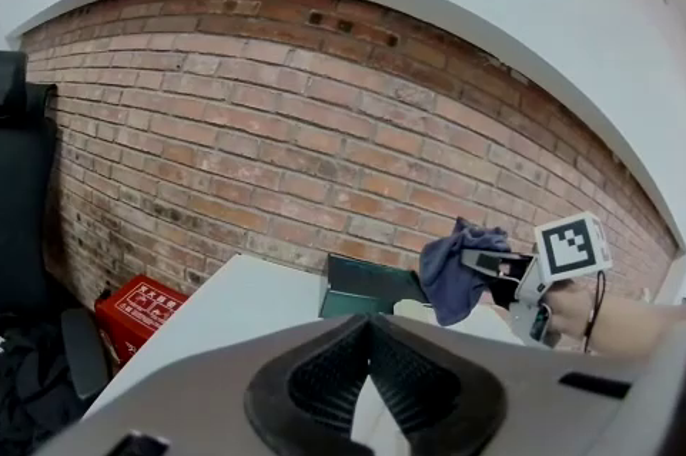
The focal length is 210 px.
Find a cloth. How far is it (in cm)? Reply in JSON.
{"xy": [459, 270], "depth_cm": 31.5}
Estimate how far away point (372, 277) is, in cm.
49.4
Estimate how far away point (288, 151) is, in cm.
48.5
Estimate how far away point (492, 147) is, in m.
0.525
